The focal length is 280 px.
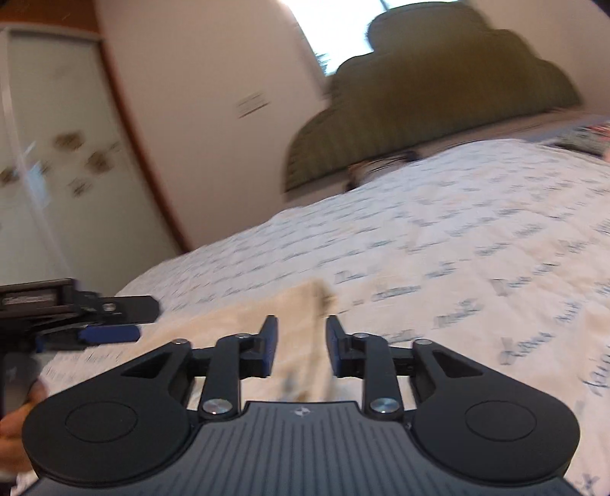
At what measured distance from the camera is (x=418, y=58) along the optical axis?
113.8 cm

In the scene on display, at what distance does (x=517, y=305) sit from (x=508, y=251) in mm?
87

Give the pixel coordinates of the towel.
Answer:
[236,324]

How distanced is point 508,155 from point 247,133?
1331mm

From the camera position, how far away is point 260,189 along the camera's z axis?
5.244 feet

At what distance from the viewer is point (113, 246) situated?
123.3 cm

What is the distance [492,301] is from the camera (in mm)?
202

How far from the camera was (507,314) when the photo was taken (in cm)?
18.1

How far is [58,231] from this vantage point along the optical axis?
909mm

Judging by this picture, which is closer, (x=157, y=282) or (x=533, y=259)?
(x=533, y=259)

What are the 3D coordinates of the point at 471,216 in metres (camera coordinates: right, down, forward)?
(0.235, -0.055, 0.345)

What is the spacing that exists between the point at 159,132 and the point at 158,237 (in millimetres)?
670

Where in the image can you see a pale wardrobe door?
[57, 153]

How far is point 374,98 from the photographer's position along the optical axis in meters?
1.268

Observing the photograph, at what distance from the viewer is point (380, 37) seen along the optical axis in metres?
1.124

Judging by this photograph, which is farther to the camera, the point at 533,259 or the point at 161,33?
the point at 161,33

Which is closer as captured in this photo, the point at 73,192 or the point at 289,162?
the point at 73,192

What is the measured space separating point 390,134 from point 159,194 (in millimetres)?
1434

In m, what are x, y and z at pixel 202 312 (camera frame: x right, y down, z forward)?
(-0.164, 0.092, 0.441)
